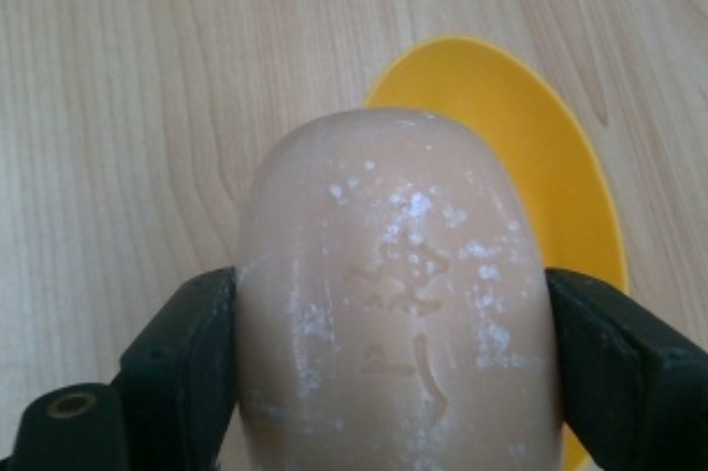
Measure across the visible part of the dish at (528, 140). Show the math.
Physical size ≈ 8.2 cm
Edge pixels: (410, 52), (621, 241)
Size in pixels = √((621 - 410)² + (241 - 52)²) = 283 px
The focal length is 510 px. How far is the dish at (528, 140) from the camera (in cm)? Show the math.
Depth = focal length · physical size / size in pixels = 510 · 8.2 / 283 = 14.8 cm
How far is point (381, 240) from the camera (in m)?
0.079
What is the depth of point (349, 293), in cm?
7.7
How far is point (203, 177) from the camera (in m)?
0.188
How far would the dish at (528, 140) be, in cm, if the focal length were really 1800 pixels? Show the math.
Depth = focal length · physical size / size in pixels = 1800 · 8.2 / 283 = 52.2 cm
